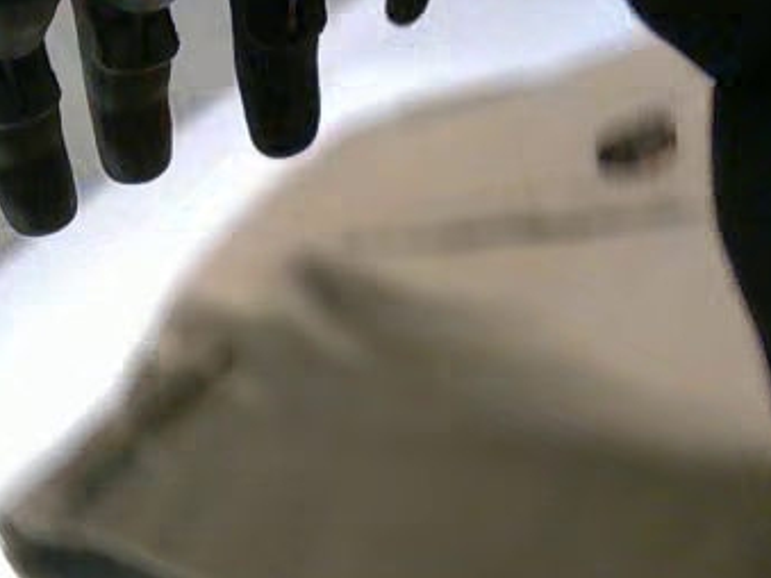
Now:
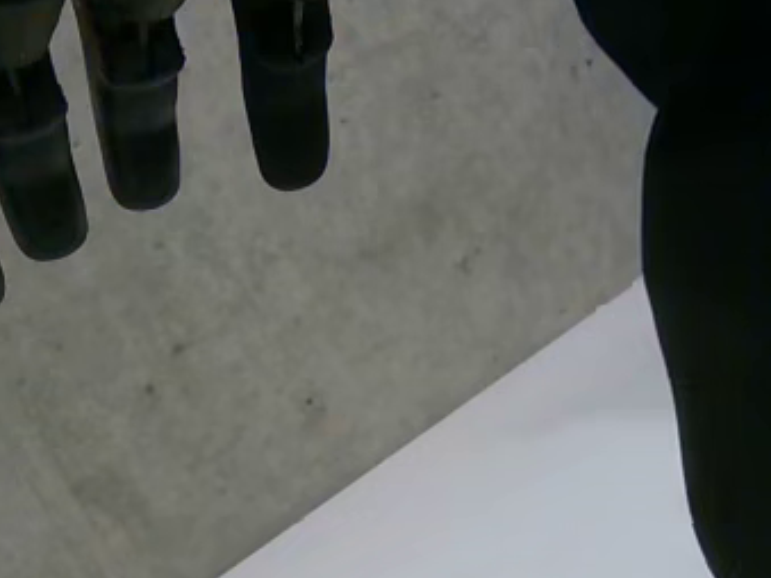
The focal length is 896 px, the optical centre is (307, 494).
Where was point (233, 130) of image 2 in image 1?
out of view
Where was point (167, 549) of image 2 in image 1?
out of view
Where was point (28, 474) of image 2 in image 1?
out of view
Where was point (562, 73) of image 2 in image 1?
out of view
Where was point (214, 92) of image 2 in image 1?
out of view
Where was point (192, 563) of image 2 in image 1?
out of view
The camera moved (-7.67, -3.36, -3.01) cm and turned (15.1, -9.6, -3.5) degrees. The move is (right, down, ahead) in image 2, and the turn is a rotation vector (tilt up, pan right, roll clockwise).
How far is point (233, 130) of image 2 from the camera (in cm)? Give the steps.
Same point in image 1: out of view, so can't triangulate
Estimated depth: about 69.2 cm
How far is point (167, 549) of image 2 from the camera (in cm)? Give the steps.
Same point in image 1: out of view, so can't triangulate
Estimated depth: about 68.5 cm
